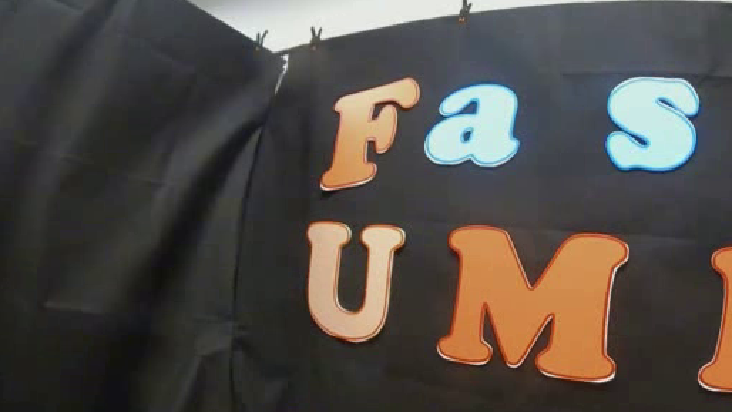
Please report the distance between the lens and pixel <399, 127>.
approx. 112.2 cm

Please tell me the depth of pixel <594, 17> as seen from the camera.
approx. 92.2 cm

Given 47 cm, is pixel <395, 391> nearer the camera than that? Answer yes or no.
no

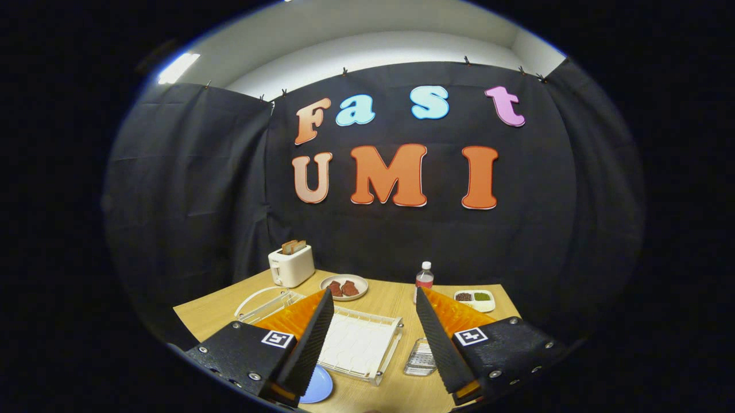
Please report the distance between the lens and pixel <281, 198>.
approx. 106.1 cm

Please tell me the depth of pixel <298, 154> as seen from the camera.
approx. 98.6 cm

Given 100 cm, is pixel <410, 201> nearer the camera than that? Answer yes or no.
yes

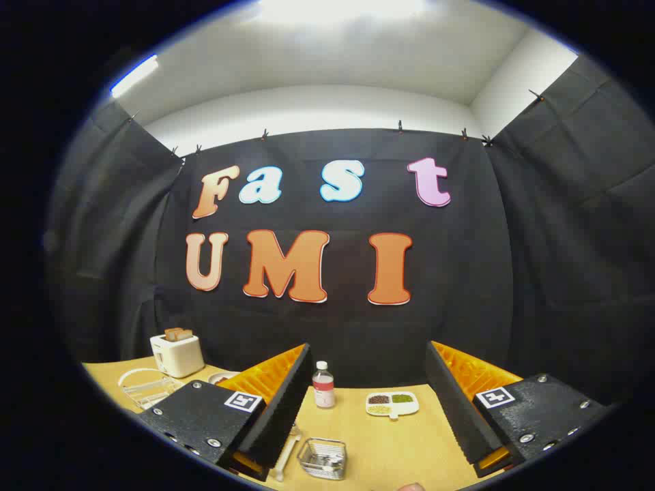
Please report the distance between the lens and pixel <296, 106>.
approx. 134.9 cm

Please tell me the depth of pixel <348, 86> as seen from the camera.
approx. 140.9 cm

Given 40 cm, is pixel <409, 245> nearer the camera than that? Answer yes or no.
no

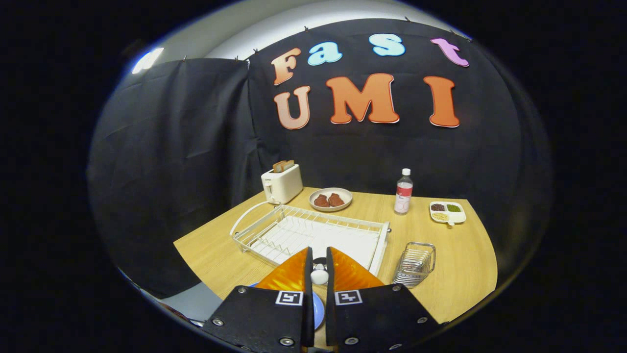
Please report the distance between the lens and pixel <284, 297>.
approx. 6.0 cm

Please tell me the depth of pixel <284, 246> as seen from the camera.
approx. 44.4 cm

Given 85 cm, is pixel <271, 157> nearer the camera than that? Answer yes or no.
no

